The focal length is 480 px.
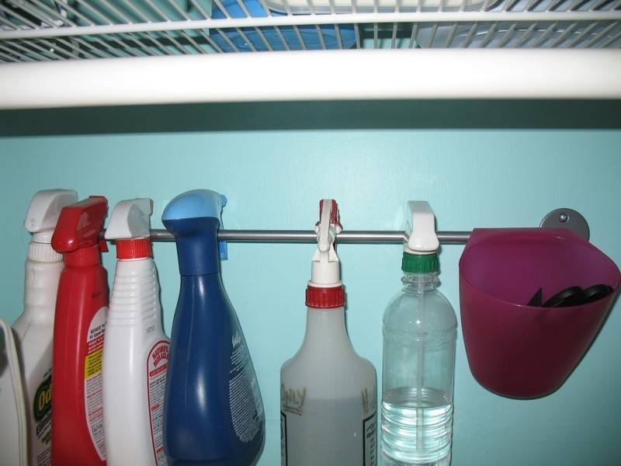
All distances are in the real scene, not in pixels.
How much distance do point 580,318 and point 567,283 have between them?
0.27ft

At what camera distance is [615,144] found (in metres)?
0.58

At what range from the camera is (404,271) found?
54 centimetres

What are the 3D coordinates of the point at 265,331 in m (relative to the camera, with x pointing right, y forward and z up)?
(-0.06, 0.64, -0.13)

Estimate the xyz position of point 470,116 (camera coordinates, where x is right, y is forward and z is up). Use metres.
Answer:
(0.19, 0.59, 0.14)

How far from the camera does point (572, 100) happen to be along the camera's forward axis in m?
0.58

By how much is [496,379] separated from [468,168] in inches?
9.9

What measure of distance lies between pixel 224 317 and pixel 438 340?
26 cm

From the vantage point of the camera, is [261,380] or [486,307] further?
[261,380]

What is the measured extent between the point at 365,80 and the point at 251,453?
1.43 feet

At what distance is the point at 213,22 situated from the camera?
0.36 m

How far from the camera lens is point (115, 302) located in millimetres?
550

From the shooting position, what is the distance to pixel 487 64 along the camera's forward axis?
328 mm

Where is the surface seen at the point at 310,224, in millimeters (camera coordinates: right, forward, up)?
(0, 620, 10)

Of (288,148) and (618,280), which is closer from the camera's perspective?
(618,280)

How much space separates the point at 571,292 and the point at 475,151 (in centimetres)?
20

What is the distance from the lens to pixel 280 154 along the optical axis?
61 cm

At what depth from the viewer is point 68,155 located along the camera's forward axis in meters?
0.65

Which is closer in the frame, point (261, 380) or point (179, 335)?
point (179, 335)

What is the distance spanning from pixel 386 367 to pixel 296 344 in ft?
0.40

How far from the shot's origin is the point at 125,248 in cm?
56
